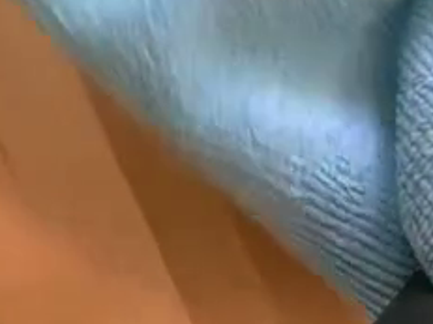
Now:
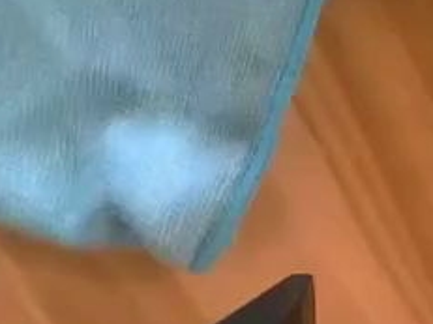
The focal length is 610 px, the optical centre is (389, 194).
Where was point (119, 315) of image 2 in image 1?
out of view
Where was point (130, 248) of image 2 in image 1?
hidden
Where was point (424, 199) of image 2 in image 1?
out of view
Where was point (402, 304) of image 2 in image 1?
out of view
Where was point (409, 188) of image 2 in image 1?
out of view
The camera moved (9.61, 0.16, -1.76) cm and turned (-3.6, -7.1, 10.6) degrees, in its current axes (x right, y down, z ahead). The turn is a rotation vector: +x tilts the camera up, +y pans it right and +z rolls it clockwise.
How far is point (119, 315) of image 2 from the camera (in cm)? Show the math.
In image 1: out of view, so can't triangulate
Estimated depth ≈ 16.8 cm
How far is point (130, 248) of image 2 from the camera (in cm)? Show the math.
In image 1: hidden, so can't triangulate
Estimated depth ≈ 16.4 cm
